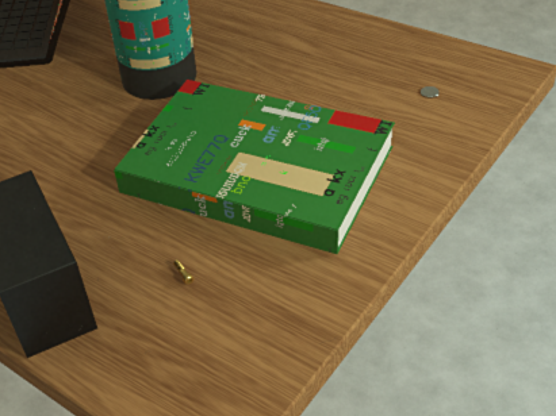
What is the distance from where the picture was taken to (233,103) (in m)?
0.833

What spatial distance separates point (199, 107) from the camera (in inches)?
32.70

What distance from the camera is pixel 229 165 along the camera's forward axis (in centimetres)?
76.3

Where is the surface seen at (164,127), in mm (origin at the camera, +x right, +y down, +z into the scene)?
(-115, -82, 809)

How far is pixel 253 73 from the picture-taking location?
921 mm

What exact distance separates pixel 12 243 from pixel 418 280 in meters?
1.195

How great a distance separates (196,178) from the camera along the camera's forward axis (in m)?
0.752

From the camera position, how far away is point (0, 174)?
81.4 centimetres

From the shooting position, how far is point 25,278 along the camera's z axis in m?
0.593

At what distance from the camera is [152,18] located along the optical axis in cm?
82.4

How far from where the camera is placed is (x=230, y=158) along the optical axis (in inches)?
30.33

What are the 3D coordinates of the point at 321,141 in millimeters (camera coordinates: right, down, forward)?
(41, -64, 783)

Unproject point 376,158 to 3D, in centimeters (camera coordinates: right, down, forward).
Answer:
(9.1, -4.6, 77.5)
